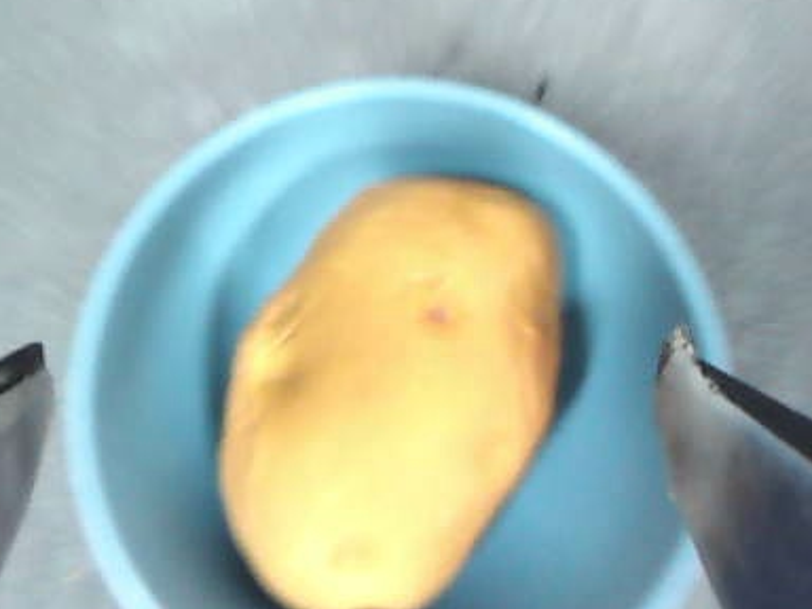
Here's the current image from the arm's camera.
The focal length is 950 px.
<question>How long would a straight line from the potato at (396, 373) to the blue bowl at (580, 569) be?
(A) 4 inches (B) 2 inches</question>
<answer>(B)</answer>
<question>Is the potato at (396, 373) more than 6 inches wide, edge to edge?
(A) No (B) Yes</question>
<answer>(A)</answer>
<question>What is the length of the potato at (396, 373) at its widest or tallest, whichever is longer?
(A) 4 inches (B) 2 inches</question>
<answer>(A)</answer>
